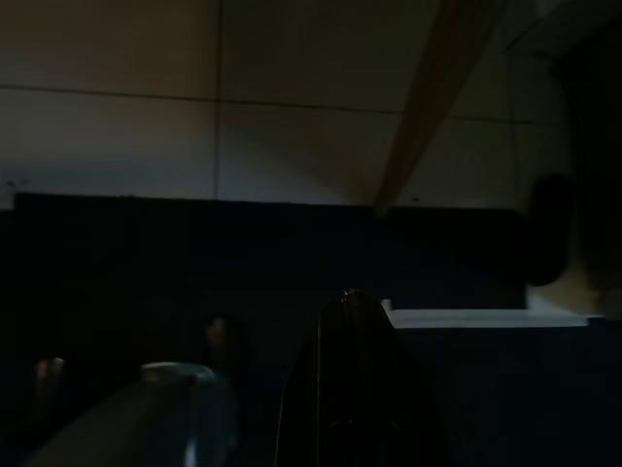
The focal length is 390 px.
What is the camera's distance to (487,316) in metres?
0.636

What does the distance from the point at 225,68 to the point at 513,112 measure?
0.530 m

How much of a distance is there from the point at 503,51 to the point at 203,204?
0.630m

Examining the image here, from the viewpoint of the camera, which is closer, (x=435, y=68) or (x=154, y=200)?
(x=435, y=68)

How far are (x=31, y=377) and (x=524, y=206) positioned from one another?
80.1cm

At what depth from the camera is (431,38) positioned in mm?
306

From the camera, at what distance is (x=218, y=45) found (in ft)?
2.192

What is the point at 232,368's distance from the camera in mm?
566

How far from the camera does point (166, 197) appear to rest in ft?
2.002

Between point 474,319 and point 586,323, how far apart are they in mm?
218

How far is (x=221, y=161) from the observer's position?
636 mm

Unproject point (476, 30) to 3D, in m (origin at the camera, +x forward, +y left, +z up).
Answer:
(0.268, -0.118, 0.141)

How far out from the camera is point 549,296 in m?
0.661

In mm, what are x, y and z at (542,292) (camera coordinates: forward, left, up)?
(660, -403, -101)

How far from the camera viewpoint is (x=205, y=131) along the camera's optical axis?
64.1 centimetres

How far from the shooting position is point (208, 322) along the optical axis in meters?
0.574

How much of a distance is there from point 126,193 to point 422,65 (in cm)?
46.9

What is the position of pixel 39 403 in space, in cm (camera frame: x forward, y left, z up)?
(50.7, 34.7, -22.0)

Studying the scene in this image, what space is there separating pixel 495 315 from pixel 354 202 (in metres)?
0.297
